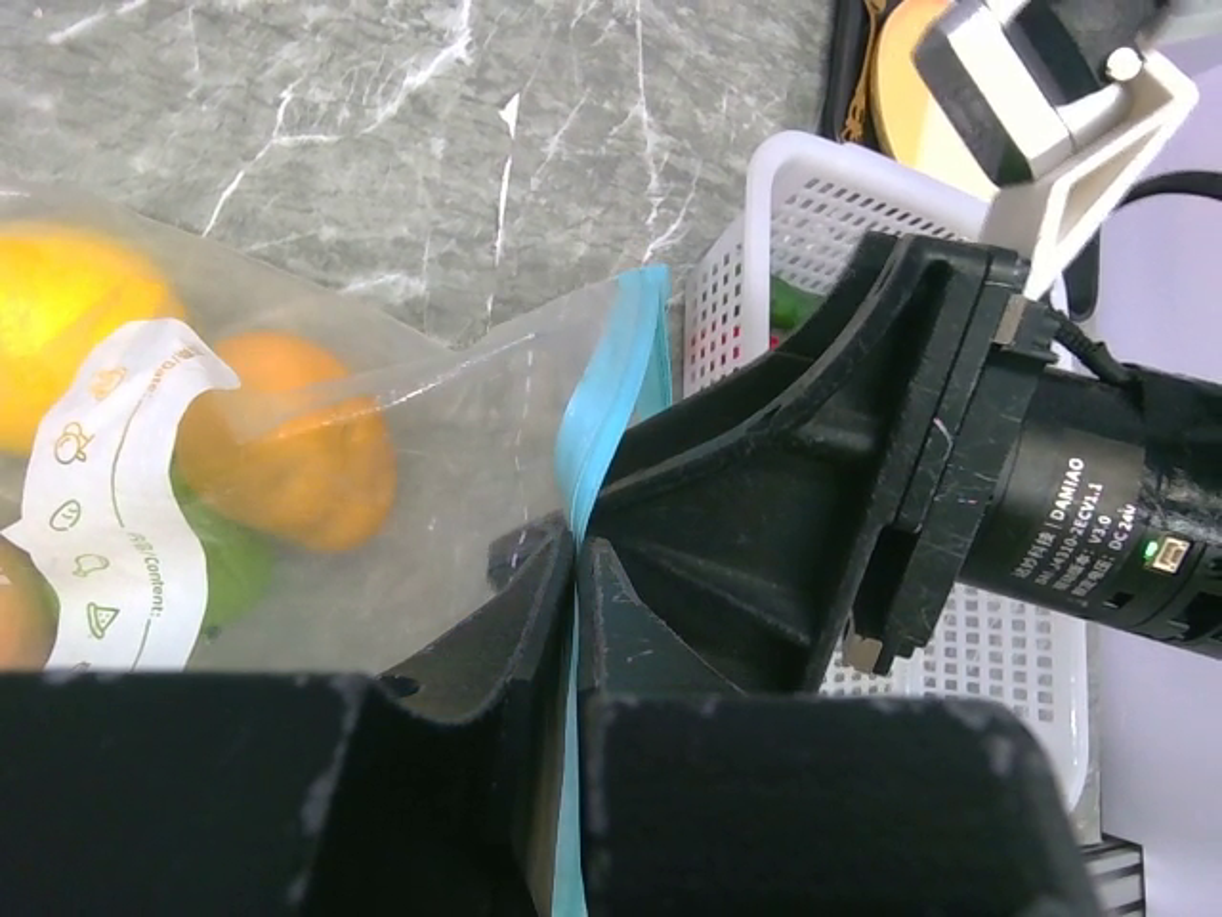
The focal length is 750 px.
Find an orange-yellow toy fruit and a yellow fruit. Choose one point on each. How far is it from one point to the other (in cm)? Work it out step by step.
Orange-yellow toy fruit: at (312, 482), depth ≈ 31.9 cm
Yellow fruit: at (73, 285), depth ≈ 25.8 cm
Difference across the image ≈ 9.2 cm
Depth difference = 31.9 - 25.8 = 6.1 cm
Straight-line distance = √(difference across the image² + depth difference²) = √(9.2² + 6.1²) = 11.0 cm
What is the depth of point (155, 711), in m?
0.033
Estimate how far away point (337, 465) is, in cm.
32.6
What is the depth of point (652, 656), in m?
0.086
